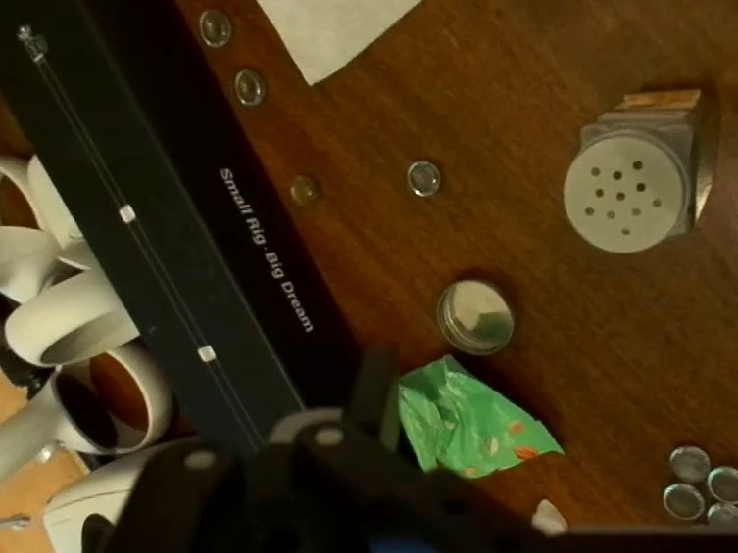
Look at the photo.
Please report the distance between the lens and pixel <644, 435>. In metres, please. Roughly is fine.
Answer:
0.36
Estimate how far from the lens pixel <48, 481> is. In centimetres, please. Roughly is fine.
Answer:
64
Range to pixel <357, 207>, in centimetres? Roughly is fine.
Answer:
40
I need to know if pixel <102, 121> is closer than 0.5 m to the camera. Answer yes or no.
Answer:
Yes.
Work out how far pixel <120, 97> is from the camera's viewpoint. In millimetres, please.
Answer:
370
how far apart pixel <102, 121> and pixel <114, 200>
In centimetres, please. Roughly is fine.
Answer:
4
